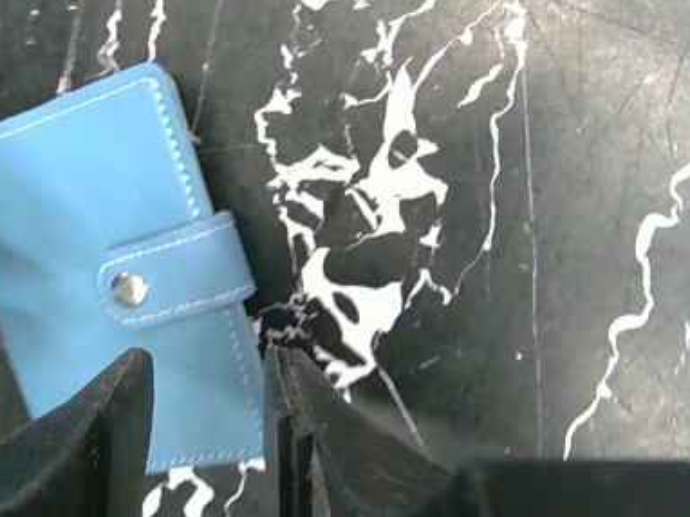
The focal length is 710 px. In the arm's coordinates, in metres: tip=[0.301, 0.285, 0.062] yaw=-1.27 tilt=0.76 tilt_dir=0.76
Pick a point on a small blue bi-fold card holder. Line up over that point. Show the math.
Small blue bi-fold card holder: pixel (102, 246)
Spot straight below the gripper: (278, 306)
Gap right in the image ≈ -0.042 m
Gap up in the image ≈ 0.017 m
Image right, in the arm's axes = (cos(yaw), sin(yaw)) = (cos(-1.27), sin(-1.27)) = (0.296, -0.955)
Image up, in the arm's axes = (-sin(yaw), cos(yaw)) = (0.955, 0.296)
Move = gap right × image right + gap up × image up = -0.042 × (0.296, -0.955) + 0.017 × (0.955, 0.296) = (0.004, 0.045) m
New position = tip + move = (0.301, 0.285) + (0.004, 0.045) = (0.305, 0.330) m
Length of the move = √(0.004² + 0.045²) = 0.045 m
Lined up already (within 0.02 m)? 0.045 ≥ 0.02, so no
